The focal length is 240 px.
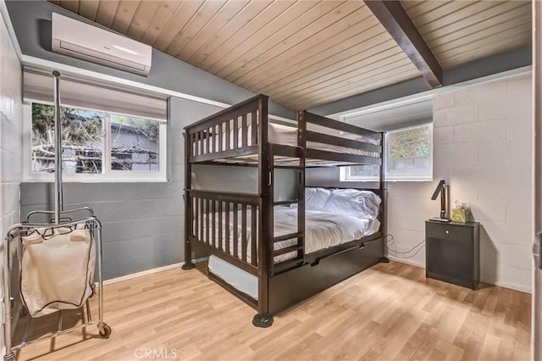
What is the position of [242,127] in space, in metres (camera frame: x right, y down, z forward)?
(-0.23, -0.43, 1.97)

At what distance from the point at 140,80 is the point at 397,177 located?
3.36 m

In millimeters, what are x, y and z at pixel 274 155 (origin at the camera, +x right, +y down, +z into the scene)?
(30, -195, 1877)

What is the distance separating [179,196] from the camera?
2926 millimetres

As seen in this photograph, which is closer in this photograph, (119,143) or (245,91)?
(119,143)

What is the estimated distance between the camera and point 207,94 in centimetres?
318

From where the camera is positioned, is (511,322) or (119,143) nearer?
(511,322)

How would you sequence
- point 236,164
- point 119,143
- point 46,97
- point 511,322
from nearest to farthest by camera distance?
point 511,322 < point 46,97 < point 119,143 < point 236,164

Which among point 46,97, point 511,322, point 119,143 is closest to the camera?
point 511,322

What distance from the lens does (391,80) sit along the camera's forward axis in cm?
301

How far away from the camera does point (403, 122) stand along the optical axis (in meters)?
3.17

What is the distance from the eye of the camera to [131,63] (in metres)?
2.48

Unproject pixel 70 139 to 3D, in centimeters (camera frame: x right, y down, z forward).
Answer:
(-197, -40, 237)

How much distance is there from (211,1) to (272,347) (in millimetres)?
2638

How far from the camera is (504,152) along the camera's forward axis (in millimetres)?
2328

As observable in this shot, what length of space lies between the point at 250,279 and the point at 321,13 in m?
2.29

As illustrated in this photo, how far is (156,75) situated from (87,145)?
3.44 feet

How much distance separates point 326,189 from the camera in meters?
3.74

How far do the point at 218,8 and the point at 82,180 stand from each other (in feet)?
6.78

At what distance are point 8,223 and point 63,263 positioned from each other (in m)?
0.47

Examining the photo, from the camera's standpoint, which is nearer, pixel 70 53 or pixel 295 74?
pixel 70 53

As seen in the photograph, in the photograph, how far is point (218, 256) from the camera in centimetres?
229

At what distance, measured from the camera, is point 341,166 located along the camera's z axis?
11.9 feet
